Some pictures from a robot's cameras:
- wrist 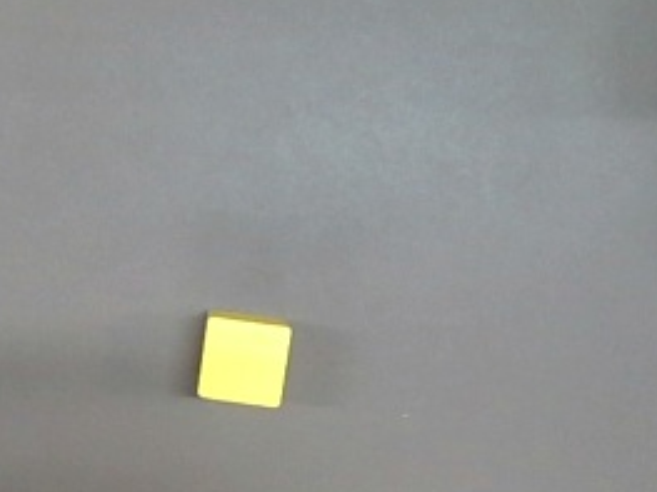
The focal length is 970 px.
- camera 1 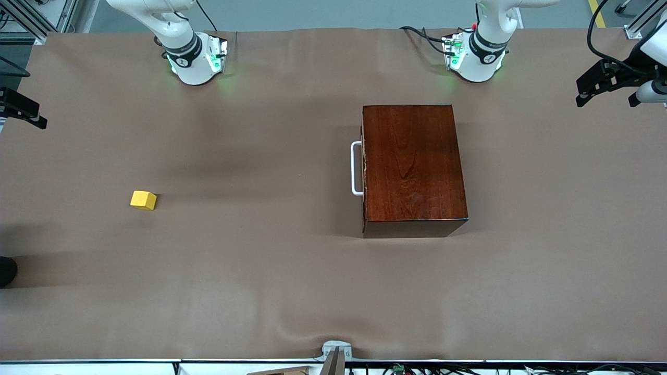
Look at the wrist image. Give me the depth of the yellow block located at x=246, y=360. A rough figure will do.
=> 567 millimeters
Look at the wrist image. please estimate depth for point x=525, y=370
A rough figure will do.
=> 630 millimeters
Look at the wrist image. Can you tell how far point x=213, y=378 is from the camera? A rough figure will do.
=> 567 millimeters
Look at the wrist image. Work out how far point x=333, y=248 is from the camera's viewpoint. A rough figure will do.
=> 615 millimeters
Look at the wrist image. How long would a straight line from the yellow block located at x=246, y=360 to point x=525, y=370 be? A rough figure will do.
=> 185 millimeters
